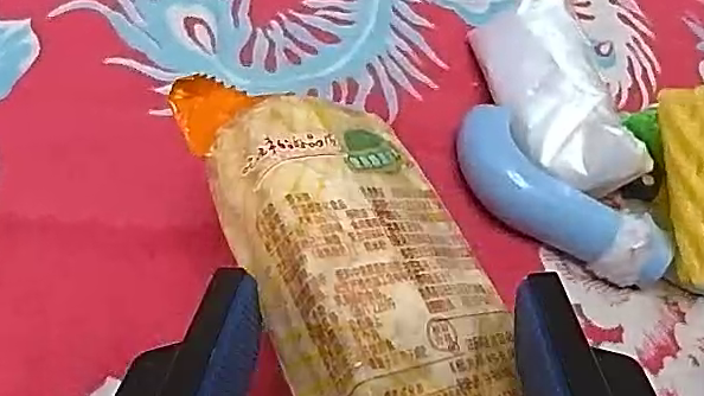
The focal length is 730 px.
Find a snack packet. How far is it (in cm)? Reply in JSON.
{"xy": [394, 339], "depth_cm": 11.6}
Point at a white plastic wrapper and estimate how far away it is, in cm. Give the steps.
Pixel: (531, 51)
Edge pixels: (511, 123), (599, 76)
Apparent span = √((599 − 511)² + (123 − 76)²) = 100 px
True span ≈ 3.0 cm
Depth = focal length × true span ÷ apparent span = 730 × 3.0 ÷ 100 = 21.9 cm
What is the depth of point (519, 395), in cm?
11.6
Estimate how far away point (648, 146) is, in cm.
20.5
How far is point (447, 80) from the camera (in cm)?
23.9
